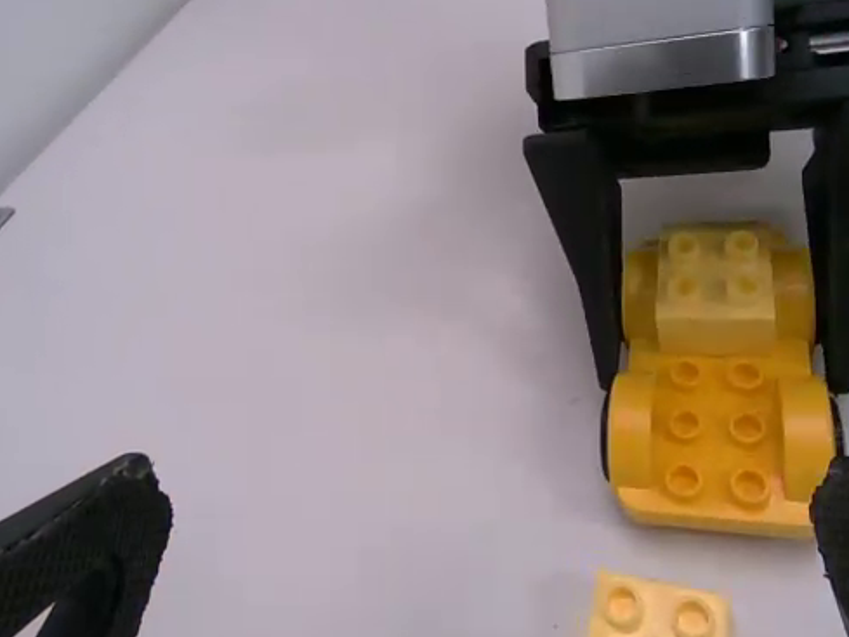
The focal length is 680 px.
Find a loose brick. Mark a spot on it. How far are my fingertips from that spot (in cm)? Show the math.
Where the fingertips would meet: pixel (487, 493), depth ≈ 9.5 cm
Loose brick: pixel (651, 620), depth ≈ 15.8 cm
Forward = object depth − fingertip depth = 15.8 − 9.5 = 6.3 cm
Right of the fingertips ≈ 3.9 cm
Down from the fingertips ≈ 5.3 cm
Straight-line distance = √(forward² + right² + down²) = √(6.3² + 3.9² + 5.3²) = 9.1 cm
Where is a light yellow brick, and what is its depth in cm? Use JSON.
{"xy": [714, 294], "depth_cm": 19.2}
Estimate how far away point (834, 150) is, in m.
0.17
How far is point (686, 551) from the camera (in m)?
0.18
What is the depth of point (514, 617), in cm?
18.5
